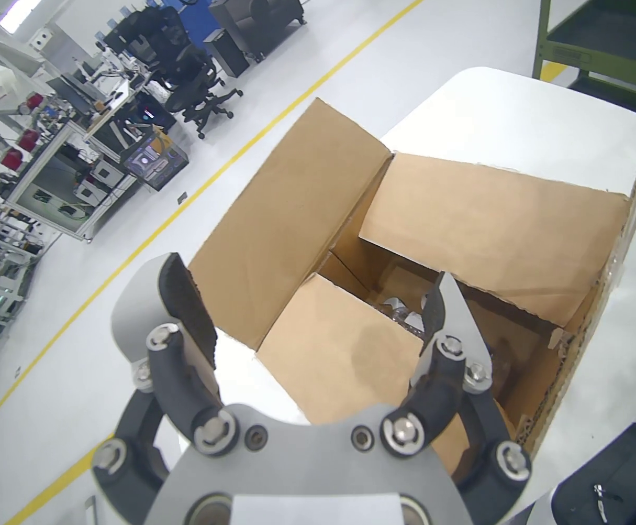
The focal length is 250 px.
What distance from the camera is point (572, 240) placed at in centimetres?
20.5

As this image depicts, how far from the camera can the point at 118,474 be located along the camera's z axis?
0.058m

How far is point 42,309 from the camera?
2.723 meters

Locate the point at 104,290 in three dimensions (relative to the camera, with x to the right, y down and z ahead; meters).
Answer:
(-1.949, 0.251, 2.163)

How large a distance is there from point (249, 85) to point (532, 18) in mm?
2512

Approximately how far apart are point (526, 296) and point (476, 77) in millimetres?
568

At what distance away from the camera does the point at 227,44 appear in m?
2.766

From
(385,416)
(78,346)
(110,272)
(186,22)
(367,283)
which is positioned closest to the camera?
(385,416)

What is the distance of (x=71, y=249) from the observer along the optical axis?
3057 mm

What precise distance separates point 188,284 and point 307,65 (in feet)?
9.420

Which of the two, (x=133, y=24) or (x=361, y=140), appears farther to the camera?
(x=133, y=24)

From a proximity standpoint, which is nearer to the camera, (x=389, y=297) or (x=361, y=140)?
(x=361, y=140)

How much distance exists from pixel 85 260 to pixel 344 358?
11.899ft

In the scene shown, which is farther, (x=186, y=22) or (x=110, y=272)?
(x=186, y=22)

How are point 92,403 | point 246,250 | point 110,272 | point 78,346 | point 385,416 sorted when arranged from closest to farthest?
point 385,416 < point 246,250 < point 92,403 < point 78,346 < point 110,272

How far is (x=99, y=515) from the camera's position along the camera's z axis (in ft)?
3.857

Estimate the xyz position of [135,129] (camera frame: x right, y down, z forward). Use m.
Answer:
(-2.034, -1.482, 2.636)

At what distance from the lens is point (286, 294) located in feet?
0.983

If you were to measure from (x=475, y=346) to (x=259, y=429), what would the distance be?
74 mm

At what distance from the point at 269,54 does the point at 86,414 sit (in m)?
3.885

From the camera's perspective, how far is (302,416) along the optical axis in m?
0.389

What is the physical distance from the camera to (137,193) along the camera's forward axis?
2743mm

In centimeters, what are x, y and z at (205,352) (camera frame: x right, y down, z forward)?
(-4.3, 3.5, 9.4)
